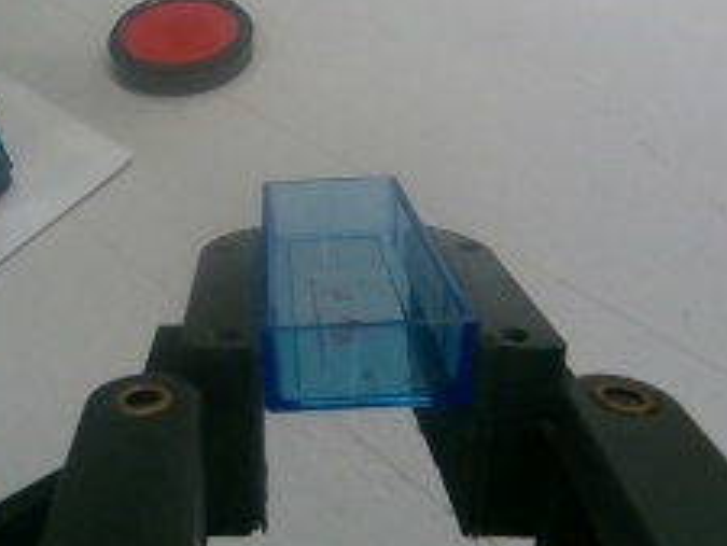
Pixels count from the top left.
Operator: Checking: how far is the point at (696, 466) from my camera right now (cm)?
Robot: 7 centimeters
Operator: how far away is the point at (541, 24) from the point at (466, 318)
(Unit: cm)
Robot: 31 centimeters
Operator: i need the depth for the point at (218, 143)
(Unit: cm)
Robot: 29 centimeters
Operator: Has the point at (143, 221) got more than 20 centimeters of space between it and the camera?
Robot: yes
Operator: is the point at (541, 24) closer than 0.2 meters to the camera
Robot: no
